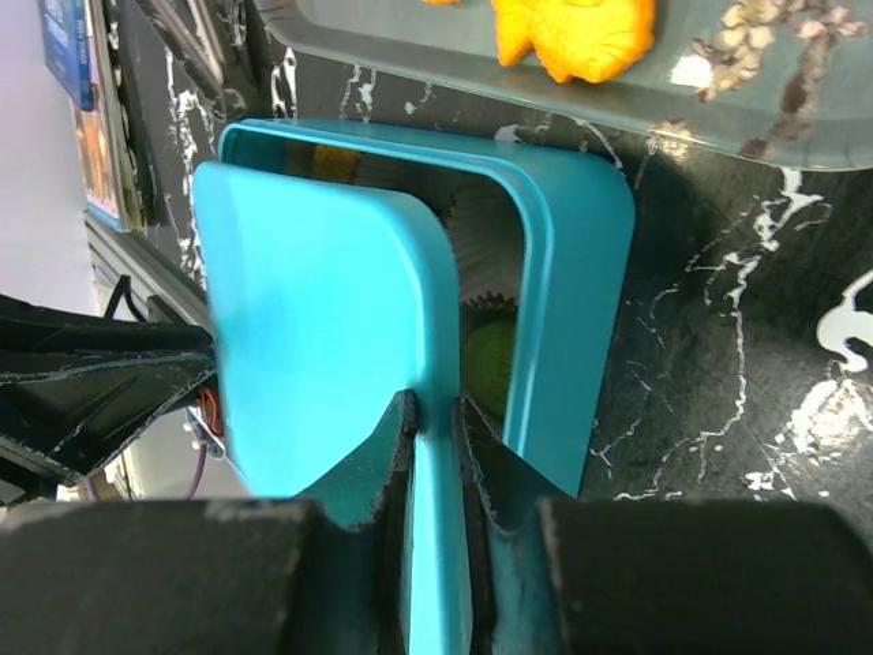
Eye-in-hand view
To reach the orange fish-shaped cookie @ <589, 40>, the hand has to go right.
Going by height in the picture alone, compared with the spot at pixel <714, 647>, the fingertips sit higher.
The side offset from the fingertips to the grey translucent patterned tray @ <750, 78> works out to 8.7 cm right.
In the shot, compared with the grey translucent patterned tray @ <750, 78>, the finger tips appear lower.
